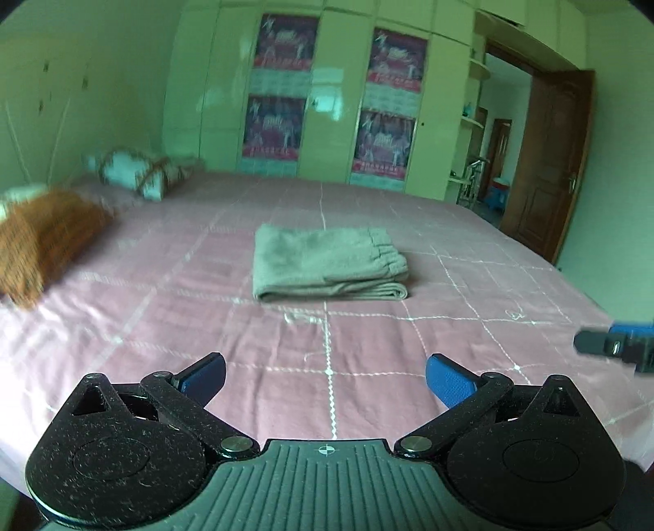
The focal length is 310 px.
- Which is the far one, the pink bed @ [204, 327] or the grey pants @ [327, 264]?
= grey pants
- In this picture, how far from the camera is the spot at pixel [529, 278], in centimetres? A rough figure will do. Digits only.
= 76
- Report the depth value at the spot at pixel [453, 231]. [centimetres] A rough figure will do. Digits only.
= 104
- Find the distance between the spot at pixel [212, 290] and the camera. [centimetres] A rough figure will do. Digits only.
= 52
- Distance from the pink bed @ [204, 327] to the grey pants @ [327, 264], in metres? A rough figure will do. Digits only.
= 0.27
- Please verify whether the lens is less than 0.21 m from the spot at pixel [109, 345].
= no
